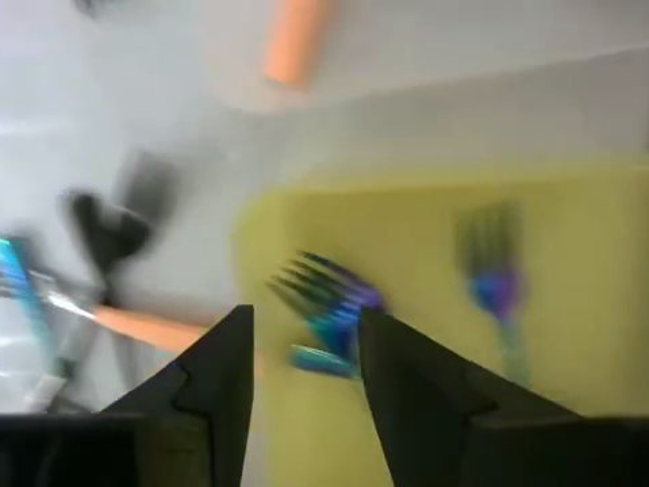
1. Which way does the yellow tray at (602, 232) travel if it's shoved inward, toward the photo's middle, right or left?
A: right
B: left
B: left
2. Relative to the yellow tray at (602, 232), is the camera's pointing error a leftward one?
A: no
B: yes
B: yes
